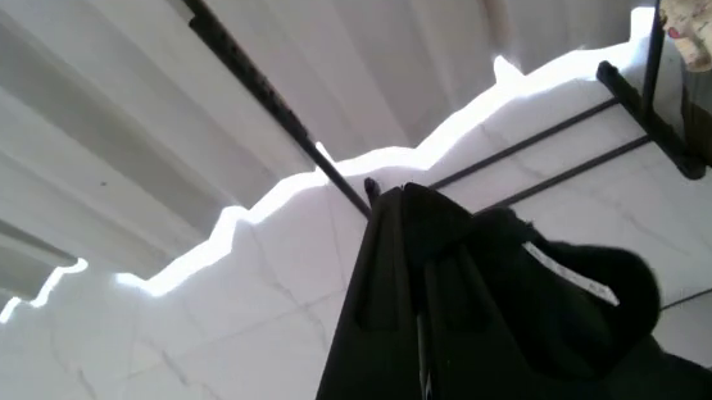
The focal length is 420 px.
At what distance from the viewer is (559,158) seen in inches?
42.82

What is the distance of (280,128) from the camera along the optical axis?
1241mm

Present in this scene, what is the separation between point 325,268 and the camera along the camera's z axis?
4.028 feet

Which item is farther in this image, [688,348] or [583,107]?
[583,107]

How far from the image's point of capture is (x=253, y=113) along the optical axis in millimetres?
1194

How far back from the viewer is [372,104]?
1.184m

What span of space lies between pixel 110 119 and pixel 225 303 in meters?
0.624

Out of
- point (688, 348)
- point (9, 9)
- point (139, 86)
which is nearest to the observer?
point (688, 348)

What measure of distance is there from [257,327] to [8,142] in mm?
794

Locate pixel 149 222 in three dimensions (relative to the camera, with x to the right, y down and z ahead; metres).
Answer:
(-0.670, 0.074, 1.362)

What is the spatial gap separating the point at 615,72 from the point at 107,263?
1.704 m

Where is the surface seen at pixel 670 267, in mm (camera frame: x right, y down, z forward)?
(667, 143, 857)

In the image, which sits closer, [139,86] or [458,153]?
[139,86]

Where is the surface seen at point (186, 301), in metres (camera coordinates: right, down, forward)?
(-0.569, 0.343, 1.398)

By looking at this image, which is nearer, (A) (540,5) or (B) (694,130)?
(B) (694,130)

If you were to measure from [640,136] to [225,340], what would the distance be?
127.6cm

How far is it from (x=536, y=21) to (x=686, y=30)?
512mm

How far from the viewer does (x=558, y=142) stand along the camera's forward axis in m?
1.109

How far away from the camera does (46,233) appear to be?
128.6 centimetres

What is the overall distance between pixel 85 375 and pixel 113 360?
12.6 cm

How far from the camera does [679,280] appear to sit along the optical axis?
83.8cm

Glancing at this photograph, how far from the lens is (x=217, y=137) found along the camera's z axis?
1.226 meters

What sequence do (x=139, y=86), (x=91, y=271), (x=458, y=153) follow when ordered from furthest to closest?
1. (x=91, y=271)
2. (x=458, y=153)
3. (x=139, y=86)
